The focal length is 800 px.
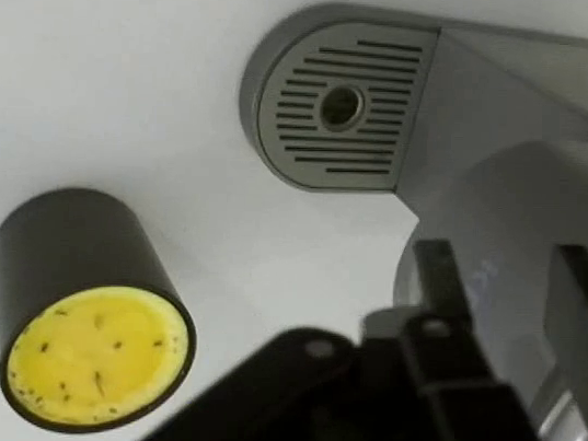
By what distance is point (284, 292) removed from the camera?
1.780ft

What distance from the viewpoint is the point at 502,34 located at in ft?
1.551

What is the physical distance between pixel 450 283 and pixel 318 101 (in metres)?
0.307

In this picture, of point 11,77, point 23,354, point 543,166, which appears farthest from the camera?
point 11,77

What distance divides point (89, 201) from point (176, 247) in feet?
0.230

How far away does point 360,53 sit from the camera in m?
0.438

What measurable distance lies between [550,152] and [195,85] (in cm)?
22.5

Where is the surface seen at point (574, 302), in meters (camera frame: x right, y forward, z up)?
(0.057, 0.159, -0.017)

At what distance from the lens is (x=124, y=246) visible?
0.412 meters

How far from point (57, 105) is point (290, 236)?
6.62 inches

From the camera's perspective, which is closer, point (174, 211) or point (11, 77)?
point (11, 77)

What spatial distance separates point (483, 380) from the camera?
0.365 ft

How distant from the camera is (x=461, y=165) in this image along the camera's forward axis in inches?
16.82

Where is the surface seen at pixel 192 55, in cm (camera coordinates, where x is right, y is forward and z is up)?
(-5.4, 43.5, 8.9)

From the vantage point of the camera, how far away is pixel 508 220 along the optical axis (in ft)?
0.857

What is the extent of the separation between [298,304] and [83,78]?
21.6cm

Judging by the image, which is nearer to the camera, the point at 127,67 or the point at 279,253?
the point at 127,67

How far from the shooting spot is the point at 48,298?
365 mm

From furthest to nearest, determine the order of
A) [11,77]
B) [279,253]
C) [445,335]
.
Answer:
[279,253], [11,77], [445,335]

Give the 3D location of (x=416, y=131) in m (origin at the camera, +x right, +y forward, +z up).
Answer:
(0.073, 0.473, 0.053)

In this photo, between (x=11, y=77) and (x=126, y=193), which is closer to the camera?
(x=11, y=77)

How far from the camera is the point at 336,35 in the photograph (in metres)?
0.427

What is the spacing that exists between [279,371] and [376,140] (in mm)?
367
